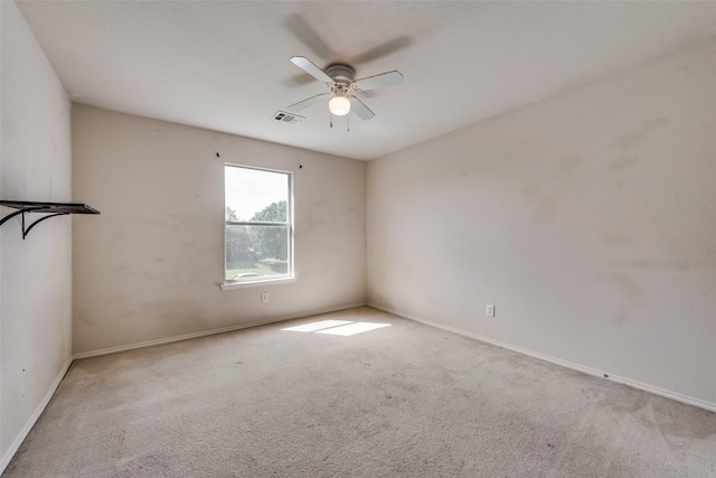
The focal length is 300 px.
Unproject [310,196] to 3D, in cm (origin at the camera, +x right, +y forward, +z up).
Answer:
(-69, 438, 62)

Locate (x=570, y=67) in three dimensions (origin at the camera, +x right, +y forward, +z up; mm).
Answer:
(1612, 2289, 1302)

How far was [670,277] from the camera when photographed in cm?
215

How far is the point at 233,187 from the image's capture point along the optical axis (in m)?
3.80

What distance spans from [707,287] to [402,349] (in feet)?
7.60

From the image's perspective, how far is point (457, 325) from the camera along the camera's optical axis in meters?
3.60

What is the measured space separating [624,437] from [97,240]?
4.43 m

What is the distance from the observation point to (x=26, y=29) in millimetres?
1807

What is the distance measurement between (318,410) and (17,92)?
263 cm

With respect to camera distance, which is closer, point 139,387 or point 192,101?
point 139,387

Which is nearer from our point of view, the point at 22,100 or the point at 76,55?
the point at 22,100

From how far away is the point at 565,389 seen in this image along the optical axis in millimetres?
2287

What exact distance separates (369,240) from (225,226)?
7.26ft

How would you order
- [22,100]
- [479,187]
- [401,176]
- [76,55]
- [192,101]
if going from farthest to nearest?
[401,176] > [479,187] > [192,101] > [76,55] > [22,100]

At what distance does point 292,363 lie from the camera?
2773mm

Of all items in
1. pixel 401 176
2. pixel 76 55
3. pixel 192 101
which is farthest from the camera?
pixel 401 176

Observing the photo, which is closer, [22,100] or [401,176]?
[22,100]

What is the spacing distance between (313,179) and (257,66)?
2189mm

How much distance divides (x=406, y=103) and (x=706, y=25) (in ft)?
6.46

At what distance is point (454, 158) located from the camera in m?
3.61

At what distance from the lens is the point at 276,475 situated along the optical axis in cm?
148

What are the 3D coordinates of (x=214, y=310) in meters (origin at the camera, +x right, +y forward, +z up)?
(-1.72, 3.61, -0.86)

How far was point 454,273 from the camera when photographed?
3.62 metres
